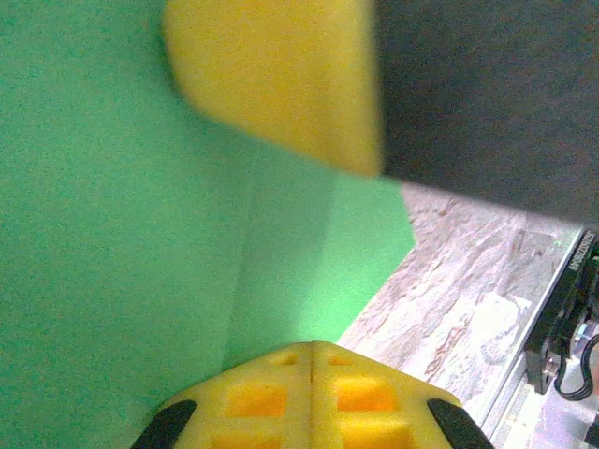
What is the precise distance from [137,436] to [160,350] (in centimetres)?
1.8

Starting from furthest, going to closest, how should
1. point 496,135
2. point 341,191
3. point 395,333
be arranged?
point 395,333, point 341,191, point 496,135

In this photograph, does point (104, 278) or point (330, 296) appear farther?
point (330, 296)

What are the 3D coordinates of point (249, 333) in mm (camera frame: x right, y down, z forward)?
(-12, 25, 84)

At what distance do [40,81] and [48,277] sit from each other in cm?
2.8

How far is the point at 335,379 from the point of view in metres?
0.071

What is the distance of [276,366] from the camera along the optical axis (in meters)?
0.078

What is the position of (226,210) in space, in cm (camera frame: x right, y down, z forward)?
(-1.6, -0.3, 7.3)

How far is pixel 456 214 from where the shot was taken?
142mm

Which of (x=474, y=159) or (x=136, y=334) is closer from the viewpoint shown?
(x=474, y=159)

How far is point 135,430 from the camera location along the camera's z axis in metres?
0.070

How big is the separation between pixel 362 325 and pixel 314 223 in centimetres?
4.4

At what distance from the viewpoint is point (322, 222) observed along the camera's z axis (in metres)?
0.094

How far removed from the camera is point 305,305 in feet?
0.312

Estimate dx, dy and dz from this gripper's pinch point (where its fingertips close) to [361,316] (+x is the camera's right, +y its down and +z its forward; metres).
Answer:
(0.017, -0.006, 0.022)

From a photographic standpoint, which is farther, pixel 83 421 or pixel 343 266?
pixel 343 266

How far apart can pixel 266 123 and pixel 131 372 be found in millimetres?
53

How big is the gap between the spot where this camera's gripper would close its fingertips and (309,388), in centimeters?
2.6

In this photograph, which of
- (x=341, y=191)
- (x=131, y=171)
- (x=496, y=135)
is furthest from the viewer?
(x=341, y=191)

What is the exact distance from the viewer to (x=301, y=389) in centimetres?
6.8

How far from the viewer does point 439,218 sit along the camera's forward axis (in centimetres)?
13.4

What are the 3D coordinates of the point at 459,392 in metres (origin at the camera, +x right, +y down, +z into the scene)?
(0.079, 0.085, 0.184)

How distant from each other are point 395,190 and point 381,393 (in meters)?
0.061

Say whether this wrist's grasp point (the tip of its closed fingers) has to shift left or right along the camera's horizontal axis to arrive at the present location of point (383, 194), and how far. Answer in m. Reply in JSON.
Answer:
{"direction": "right", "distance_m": 0.022}

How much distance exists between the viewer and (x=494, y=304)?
192 millimetres

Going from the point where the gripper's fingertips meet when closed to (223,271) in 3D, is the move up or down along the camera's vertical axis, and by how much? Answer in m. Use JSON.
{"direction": "up", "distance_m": 0.025}
